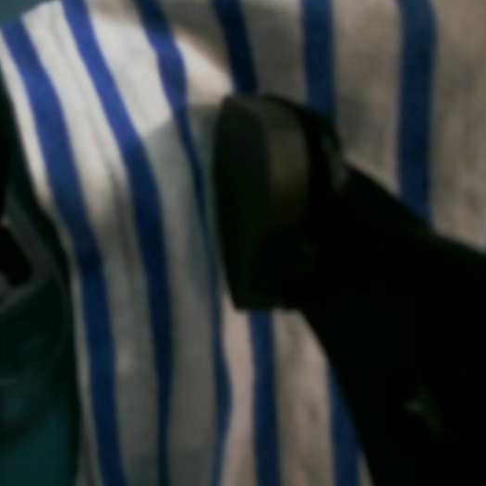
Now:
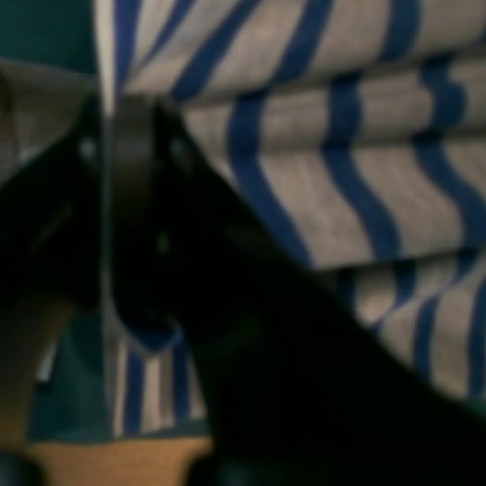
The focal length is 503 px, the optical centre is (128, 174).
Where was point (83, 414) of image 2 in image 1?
out of view
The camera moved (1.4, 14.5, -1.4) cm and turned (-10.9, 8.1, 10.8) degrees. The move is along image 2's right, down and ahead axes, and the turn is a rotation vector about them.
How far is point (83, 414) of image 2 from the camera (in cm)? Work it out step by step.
Same point in image 1: out of view, so can't triangulate
Estimated depth: about 19.9 cm
